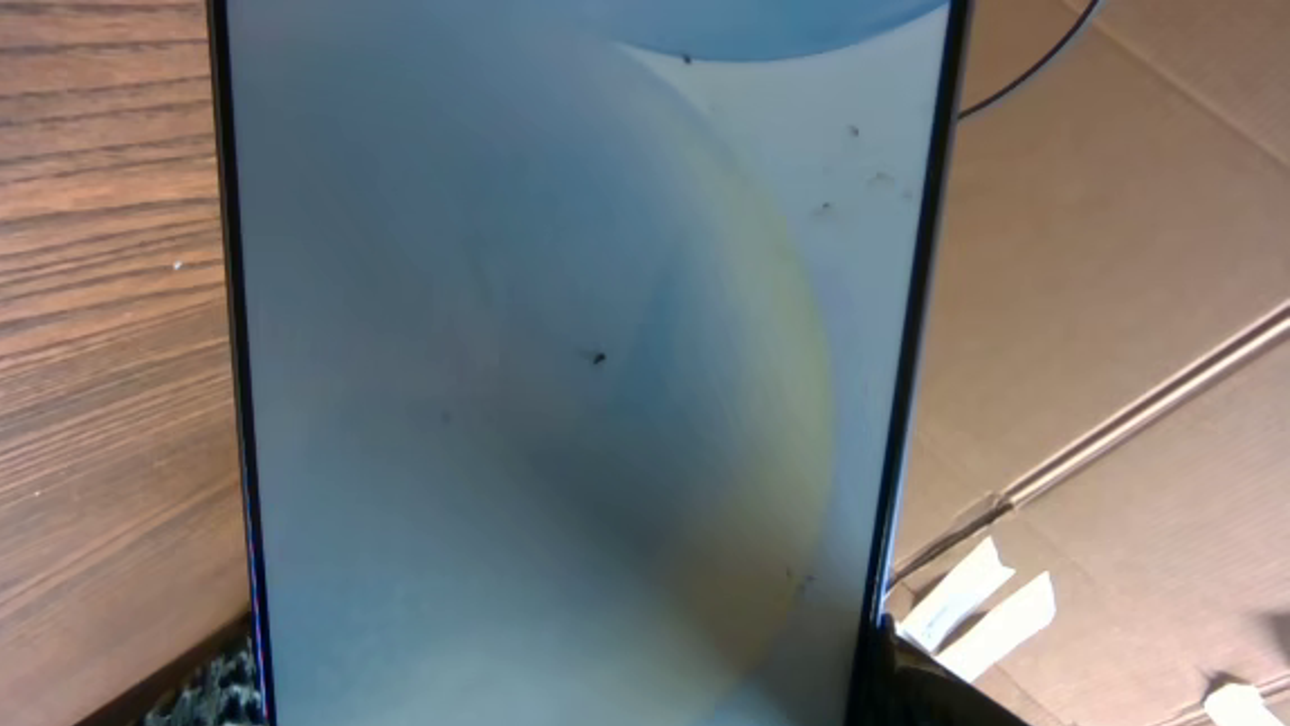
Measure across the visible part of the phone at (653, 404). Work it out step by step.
Actual size ≈ 7.3 cm
Endpoints: (239, 404), (909, 404)
Size in the image = 909 - 239 = 670 px
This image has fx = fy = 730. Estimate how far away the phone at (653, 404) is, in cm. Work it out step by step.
Distance from the camera = focal length · actual size / size in the image = 730 · 7.3 / 670 = 8.0 cm
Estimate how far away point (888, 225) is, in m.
0.073
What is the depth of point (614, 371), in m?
0.078
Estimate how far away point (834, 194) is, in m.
0.073
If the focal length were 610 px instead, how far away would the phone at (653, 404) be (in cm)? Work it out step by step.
Distance from the camera = focal length · actual size / size in the image = 610 · 7.3 / 670 = 6.6 cm
